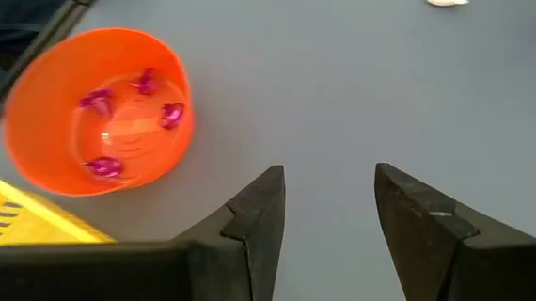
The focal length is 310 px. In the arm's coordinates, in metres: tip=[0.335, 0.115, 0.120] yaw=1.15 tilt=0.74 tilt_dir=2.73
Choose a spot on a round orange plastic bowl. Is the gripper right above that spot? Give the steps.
Round orange plastic bowl: at (61, 134)
Spot straight below the gripper: (315, 218)
Gap right in the picture ≈ -0.188 m
Gap up in the picture ≈ 0.056 m
Picture right, in the arm's axes = (cos(yaw), sin(yaw)) = (cos(1.15), sin(1.15)) = (0.408, 0.913)
Picture up, in the arm's axes = (-sin(yaw), cos(yaw)) = (-0.913, 0.408)
Move = gap right × picture right + gap up × picture up = -0.188 × (0.408, 0.913) + 0.056 × (-0.913, 0.408) = (-0.128, -0.149) m
Goal = tip + move = (0.335, 0.115) + (-0.128, -0.149) = (0.207, -0.034) m
Length of the move = √((-0.128)² + (-0.149)²) = 0.196 m
Lined up (within 0.02 m)? 0.196 ≥ 0.02, so no
